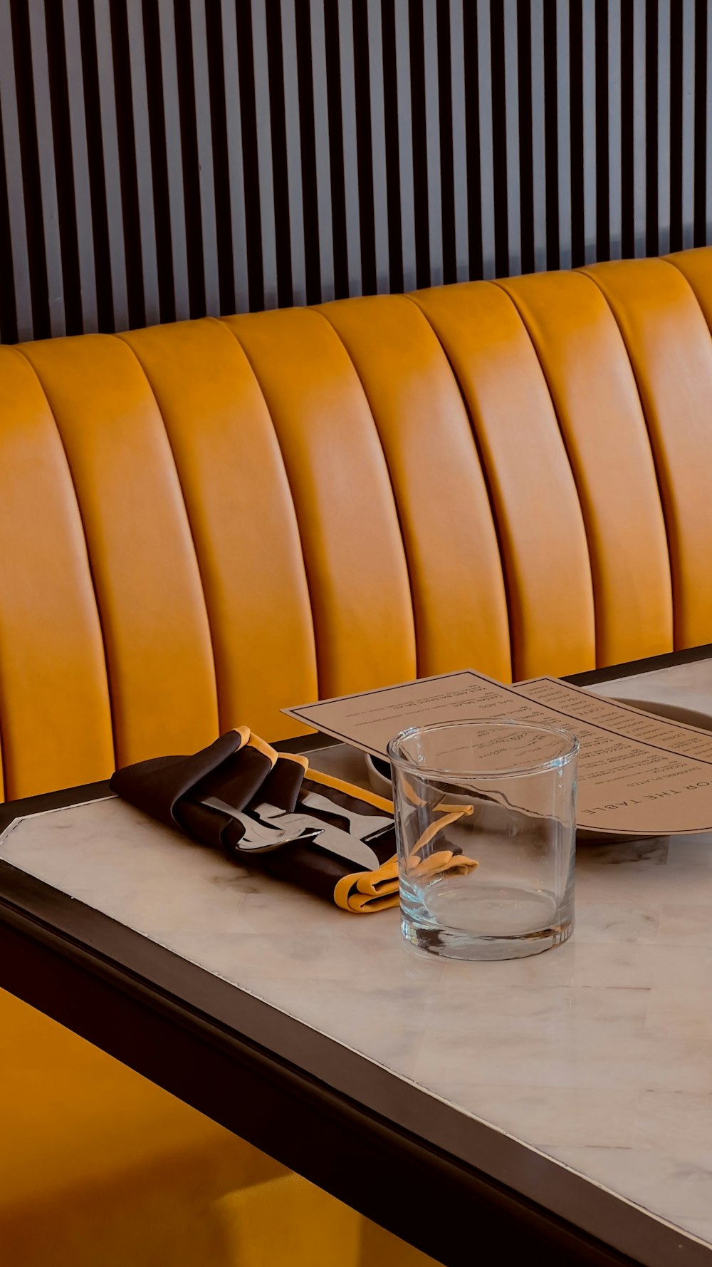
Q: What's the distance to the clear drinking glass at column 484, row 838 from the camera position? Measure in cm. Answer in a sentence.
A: Relative to the camera, the clear drinking glass at column 484, row 838 sits at a depth of 103 centimetres.
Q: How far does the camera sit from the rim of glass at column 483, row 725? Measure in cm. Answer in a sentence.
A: The rim of glass at column 483, row 725 lies at roughly 109 centimetres from the camera.
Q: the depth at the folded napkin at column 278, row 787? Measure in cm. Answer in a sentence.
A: The folded napkin at column 278, row 787 has a depth from the camera of 116 centimetres.
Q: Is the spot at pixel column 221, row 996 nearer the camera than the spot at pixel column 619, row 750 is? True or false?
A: True
